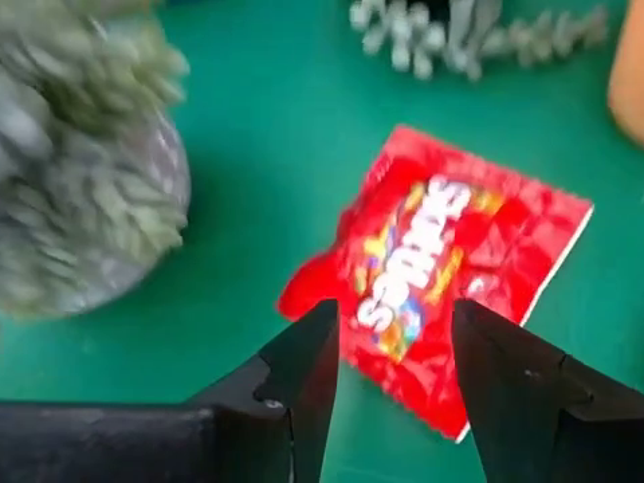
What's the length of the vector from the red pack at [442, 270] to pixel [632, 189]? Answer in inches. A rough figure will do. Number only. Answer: 3
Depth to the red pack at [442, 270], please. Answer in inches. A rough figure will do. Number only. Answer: 5
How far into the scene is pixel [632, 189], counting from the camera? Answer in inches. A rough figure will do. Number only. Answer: 5
